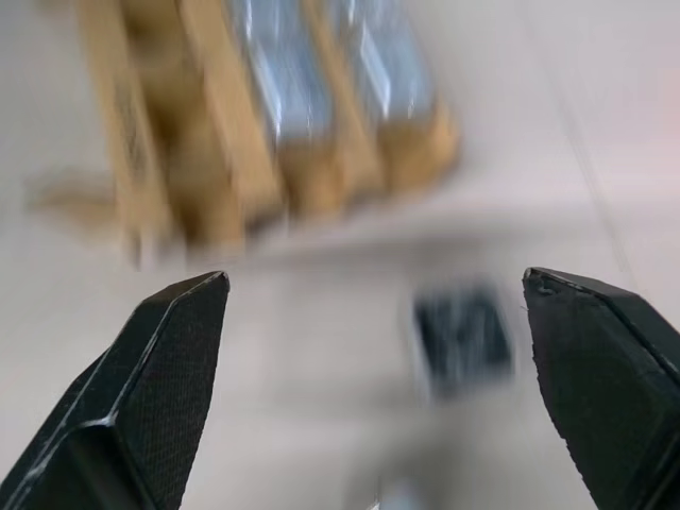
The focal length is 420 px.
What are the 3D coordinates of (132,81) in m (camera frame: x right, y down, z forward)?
(-0.088, -0.075, 0.181)

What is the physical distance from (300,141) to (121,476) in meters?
0.141

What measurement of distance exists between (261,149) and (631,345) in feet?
0.492

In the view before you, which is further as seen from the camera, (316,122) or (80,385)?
(316,122)

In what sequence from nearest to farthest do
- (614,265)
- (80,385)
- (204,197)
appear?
1. (80,385)
2. (204,197)
3. (614,265)

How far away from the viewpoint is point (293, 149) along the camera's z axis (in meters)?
0.175

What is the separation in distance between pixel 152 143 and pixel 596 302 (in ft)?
0.543

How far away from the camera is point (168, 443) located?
0.067 m

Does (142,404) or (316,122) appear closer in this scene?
(142,404)

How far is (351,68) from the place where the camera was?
19.8cm

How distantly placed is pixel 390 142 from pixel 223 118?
7.4 cm

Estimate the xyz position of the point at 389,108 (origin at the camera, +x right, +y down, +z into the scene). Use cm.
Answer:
(2.4, -6.5, 18.8)

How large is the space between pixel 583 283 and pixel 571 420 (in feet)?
0.086

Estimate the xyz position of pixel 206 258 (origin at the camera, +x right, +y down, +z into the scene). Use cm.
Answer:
(-5.8, 0.2, 19.0)

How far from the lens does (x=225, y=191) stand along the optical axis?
6.77 inches

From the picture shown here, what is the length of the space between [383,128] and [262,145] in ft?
0.176

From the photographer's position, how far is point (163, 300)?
0.074 meters

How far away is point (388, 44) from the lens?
202 mm

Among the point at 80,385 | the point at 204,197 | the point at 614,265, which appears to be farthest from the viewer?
the point at 614,265

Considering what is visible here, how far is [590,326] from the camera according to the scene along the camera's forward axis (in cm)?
7.3

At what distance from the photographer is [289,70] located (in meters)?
0.187

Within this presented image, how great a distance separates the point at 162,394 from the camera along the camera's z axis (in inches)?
2.58

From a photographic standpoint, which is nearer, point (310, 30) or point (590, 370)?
point (590, 370)
